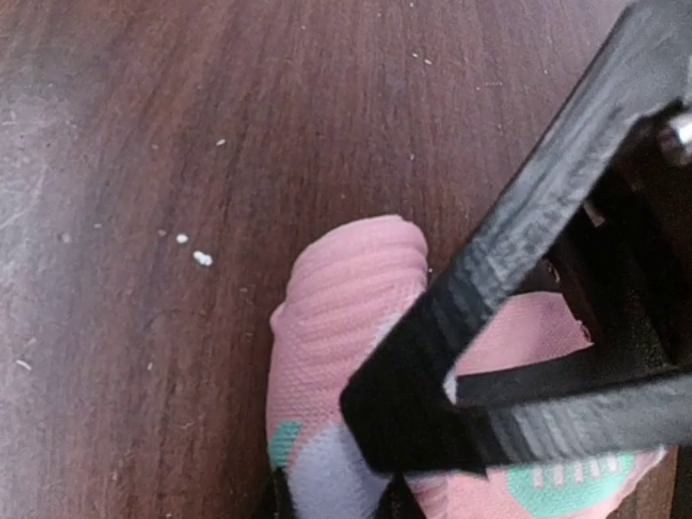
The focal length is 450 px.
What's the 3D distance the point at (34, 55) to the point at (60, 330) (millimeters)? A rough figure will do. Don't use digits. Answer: seventy-six millimetres
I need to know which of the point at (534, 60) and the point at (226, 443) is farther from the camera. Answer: the point at (534, 60)
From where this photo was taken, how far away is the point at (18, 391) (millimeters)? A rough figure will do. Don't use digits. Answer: eighty-two millimetres
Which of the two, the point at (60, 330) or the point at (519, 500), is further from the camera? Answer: the point at (519, 500)
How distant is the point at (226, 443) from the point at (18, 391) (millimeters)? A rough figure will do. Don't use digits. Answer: fifty-two millimetres
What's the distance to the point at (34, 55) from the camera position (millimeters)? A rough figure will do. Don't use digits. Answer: ninety-five millimetres
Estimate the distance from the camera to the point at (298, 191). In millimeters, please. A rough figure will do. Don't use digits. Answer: one hundred twenty-three millimetres
